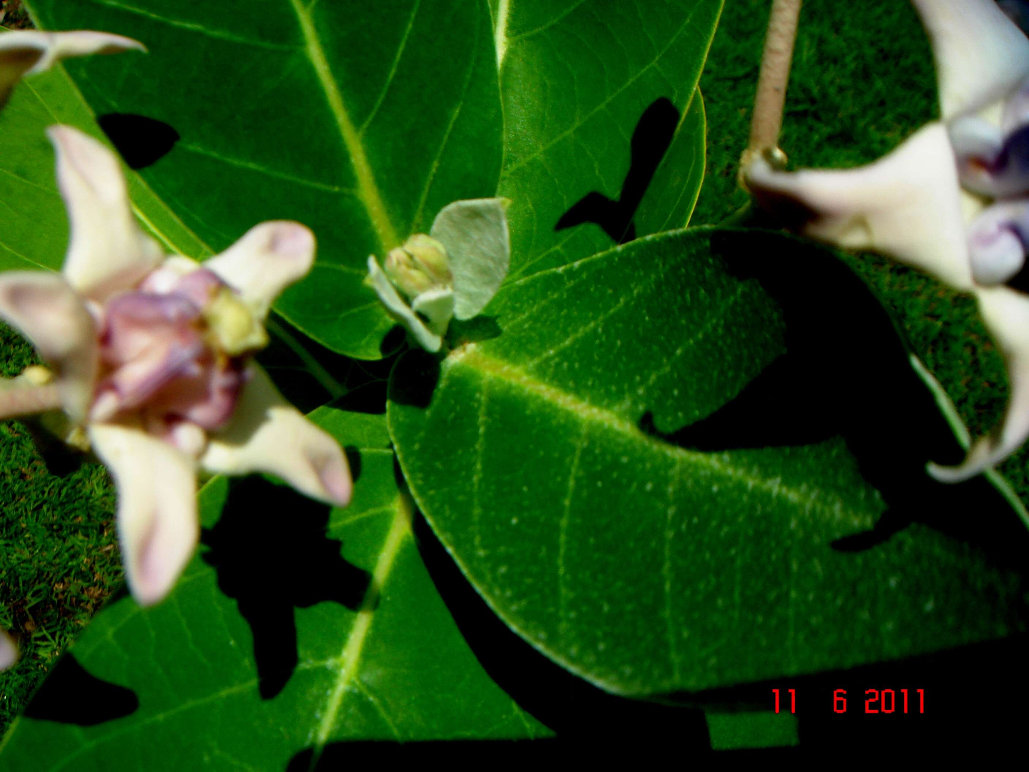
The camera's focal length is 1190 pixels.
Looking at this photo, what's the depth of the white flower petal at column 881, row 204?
Approximately 0.105 m
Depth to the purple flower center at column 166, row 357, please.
Approximately 0.100 m
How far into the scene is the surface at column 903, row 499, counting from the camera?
Approximately 0.120 m
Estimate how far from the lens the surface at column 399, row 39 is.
Approximately 0.130 m
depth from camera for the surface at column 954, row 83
Approximately 0.114 m
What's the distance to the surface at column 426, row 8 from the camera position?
Approximately 0.129 m
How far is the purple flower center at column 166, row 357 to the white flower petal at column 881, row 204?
Approximately 0.064 m
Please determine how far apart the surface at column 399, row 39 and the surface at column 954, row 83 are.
Approximately 0.057 m
